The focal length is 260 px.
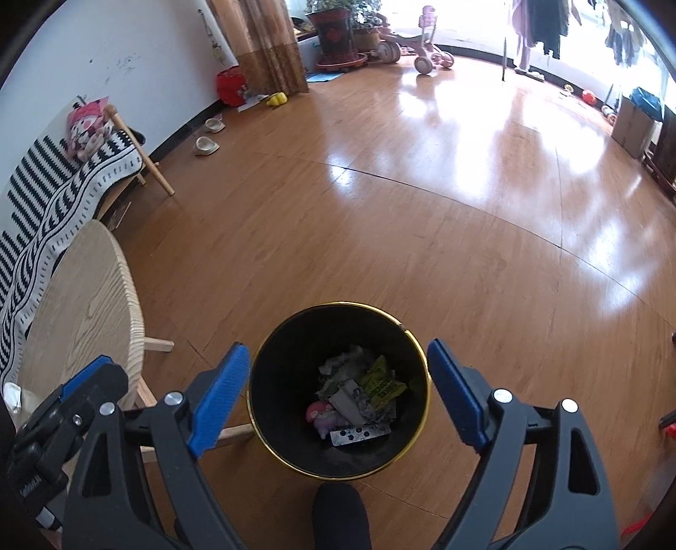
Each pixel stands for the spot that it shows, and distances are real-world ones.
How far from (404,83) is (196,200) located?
1.457 m

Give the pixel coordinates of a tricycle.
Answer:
[423,47]

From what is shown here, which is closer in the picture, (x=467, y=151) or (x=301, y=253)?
(x=301, y=253)

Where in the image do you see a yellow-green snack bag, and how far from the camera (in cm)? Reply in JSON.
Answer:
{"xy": [380, 383], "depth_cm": 44.6}

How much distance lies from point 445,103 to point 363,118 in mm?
498

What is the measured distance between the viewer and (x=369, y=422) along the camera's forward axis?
44.0 cm

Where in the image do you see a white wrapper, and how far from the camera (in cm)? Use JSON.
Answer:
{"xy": [351, 402], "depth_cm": 45.6}

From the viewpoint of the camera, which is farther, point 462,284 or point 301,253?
point 301,253

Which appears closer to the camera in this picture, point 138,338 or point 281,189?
point 138,338

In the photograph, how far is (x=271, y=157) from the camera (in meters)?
1.060

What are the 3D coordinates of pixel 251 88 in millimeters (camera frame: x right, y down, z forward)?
(-697, -1488, 1553)

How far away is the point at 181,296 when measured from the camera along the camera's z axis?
76.4 centimetres

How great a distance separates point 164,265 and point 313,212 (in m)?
0.639

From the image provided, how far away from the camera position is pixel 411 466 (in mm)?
422

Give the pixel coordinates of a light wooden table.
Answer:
(85, 296)

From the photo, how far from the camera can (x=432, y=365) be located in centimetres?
10.5

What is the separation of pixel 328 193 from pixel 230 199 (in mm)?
422

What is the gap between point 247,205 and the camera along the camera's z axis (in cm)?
91.3

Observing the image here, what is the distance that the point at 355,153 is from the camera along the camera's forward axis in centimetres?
95.4

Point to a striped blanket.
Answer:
(64,182)

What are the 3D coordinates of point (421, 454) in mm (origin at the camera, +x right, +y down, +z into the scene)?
(173, 373, 433)

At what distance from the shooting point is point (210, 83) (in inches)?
58.55
